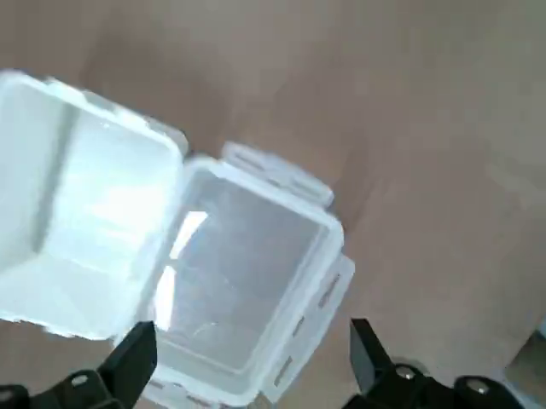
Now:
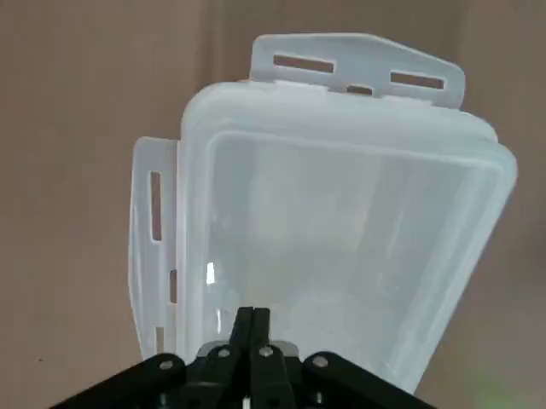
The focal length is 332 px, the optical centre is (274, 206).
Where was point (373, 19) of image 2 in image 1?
[178, 78]
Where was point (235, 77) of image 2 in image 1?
[80, 85]
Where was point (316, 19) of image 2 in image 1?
[141, 66]
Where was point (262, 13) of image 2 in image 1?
[106, 51]
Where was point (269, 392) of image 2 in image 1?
on the gripper
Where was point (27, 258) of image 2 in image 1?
out of view
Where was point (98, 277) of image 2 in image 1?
out of view
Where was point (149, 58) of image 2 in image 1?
[19, 52]
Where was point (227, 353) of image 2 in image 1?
on the gripper
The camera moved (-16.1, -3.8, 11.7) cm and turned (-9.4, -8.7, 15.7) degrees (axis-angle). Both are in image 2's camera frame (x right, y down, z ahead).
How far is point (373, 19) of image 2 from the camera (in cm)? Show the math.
Match in image 1: (178, 78)
Lens distortion: small
Without the rotation = (178, 78) rotated by (9.4, 8.7, -15.7) degrees = (186, 44)
Parallax in x = 186 - 373 = -187 px
Pixels from centre = 186 - 274 = -88 px
Depth = (focal length · move right - pixels from centre · move ahead) / parallax = (332 · (-16.1) - (-88) · 11.7) / (-187) = (-5345.2 - (-1029.6)) / (-187) = -4315.6 / (-187) = 23.1 cm
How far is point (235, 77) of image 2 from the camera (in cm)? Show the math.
Match in image 1: (80, 85)
Lens distortion: small
Without the rotation = (80, 85) rotated by (9.4, 8.7, -15.7) degrees = (102, 84)
Parallax in x = 102 - 235 = -133 px
Pixels from centre = 102 - 274 = -172 px
Depth = (focal length · move right - pixels from centre · move ahead) / parallax = (332 · (-16.1) - (-172) · 11.7) / (-133) = (-5345.2 - (-2012.4)) / (-133) = -3332.8 / (-133) = 25.1 cm
